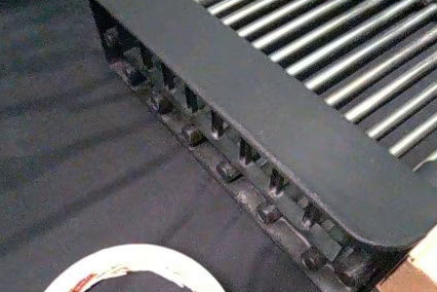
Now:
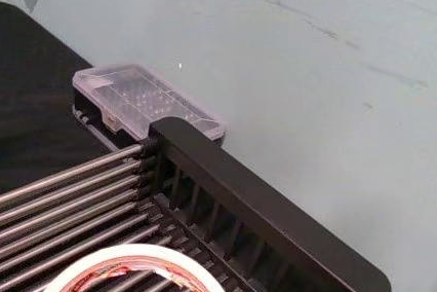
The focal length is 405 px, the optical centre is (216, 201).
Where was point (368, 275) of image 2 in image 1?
out of view
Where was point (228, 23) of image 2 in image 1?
out of view
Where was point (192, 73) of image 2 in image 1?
out of view
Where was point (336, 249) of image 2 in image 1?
out of view
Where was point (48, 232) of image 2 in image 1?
out of view
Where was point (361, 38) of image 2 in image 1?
out of view
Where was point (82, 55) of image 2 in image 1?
out of view
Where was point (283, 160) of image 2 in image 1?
out of view
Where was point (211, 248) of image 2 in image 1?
out of view
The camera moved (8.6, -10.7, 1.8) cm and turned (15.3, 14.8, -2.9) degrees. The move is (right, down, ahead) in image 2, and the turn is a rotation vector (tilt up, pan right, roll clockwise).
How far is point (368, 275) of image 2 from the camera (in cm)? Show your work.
Same point in image 1: out of view, so can't triangulate
Estimated depth: about 25.1 cm
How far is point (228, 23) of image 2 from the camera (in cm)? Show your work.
Same point in image 1: out of view, so can't triangulate
Estimated depth: about 37.7 cm
